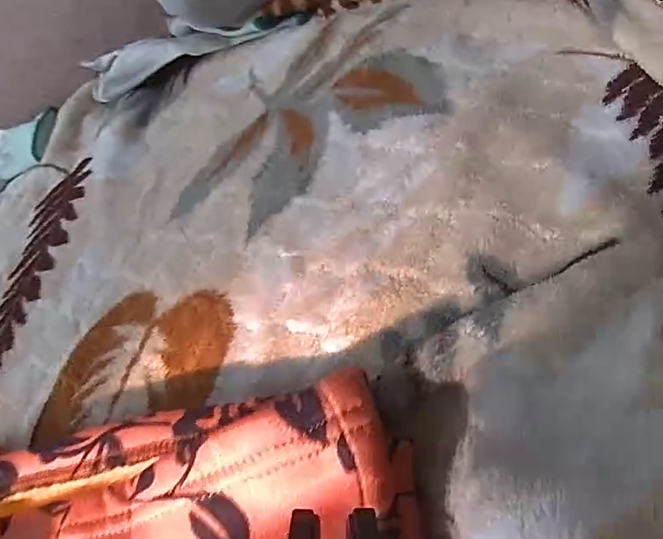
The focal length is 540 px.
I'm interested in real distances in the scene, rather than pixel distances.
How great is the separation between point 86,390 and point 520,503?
210 millimetres

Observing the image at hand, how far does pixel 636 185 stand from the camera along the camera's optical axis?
0.18 meters

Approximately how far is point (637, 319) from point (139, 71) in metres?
0.36

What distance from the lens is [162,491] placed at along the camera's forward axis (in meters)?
0.16

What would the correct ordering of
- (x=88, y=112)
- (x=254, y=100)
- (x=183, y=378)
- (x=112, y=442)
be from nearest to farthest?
(x=112, y=442) → (x=183, y=378) → (x=254, y=100) → (x=88, y=112)

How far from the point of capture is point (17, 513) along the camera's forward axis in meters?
0.19

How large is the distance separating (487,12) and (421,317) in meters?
0.19

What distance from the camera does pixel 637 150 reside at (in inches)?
7.63

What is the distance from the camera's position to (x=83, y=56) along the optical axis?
41.2 centimetres

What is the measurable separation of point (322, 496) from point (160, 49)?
33.6cm

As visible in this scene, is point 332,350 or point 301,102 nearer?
point 332,350

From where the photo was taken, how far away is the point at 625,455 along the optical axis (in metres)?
0.11

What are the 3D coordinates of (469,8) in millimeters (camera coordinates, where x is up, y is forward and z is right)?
(153, 275, 77)

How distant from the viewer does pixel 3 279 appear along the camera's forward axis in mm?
331

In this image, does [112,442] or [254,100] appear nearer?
[112,442]

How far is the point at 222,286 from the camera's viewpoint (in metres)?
0.24

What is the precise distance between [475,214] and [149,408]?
0.522 ft

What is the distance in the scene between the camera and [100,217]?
31.6cm

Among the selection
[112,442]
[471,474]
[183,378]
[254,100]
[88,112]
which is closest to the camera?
[471,474]

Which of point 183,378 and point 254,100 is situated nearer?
point 183,378

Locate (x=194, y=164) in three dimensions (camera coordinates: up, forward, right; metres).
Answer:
(0.063, 0.303, -0.078)

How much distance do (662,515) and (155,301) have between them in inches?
9.10

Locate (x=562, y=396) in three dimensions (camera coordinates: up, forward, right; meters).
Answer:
(-0.032, 0.134, 0.063)
